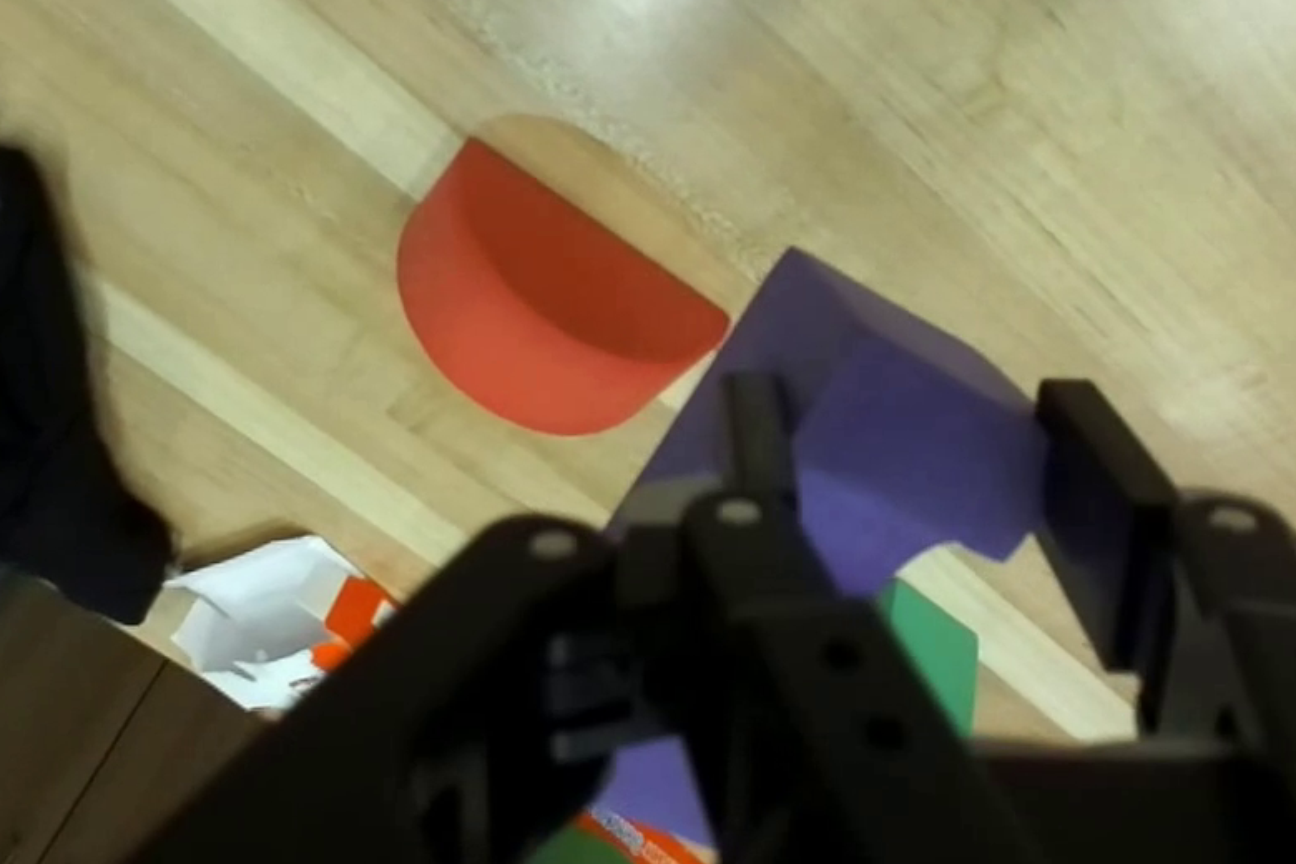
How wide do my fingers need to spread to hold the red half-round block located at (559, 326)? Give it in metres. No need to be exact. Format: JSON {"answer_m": 0.05}
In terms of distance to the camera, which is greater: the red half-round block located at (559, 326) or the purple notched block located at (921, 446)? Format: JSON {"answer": "red half-round block"}
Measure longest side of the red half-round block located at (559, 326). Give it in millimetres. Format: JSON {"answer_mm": 73}
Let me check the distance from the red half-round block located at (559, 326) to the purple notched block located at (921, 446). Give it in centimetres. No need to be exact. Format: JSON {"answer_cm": 13}
